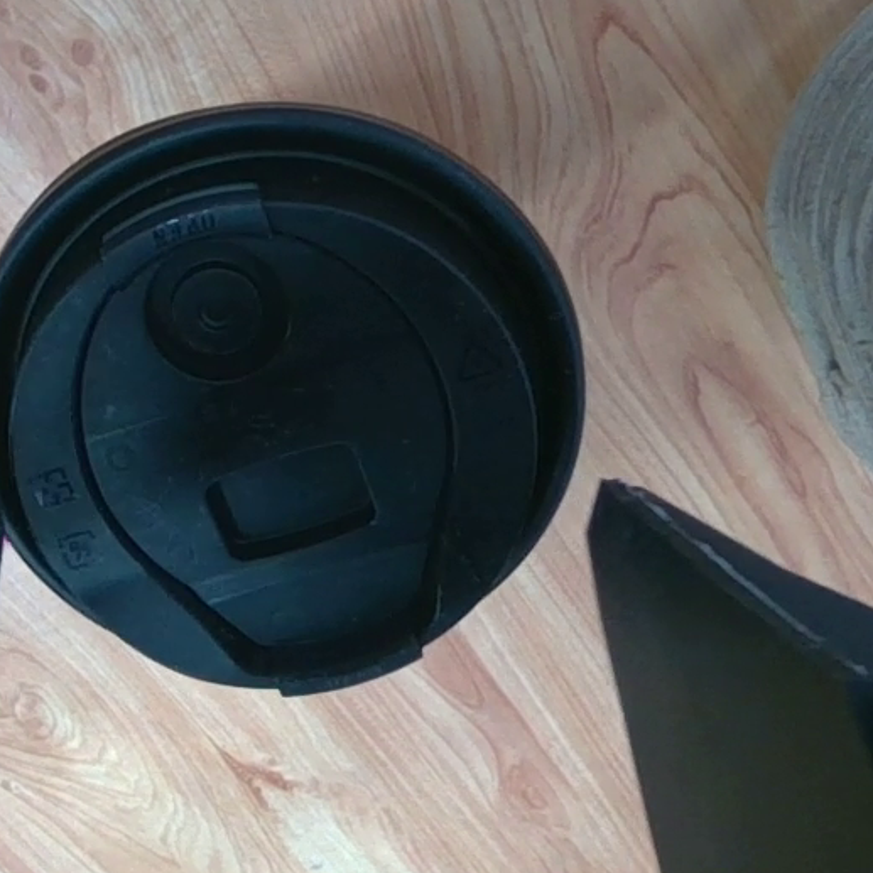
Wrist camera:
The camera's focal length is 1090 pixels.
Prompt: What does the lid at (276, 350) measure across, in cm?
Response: 8.2

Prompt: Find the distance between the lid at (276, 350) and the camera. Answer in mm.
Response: 141

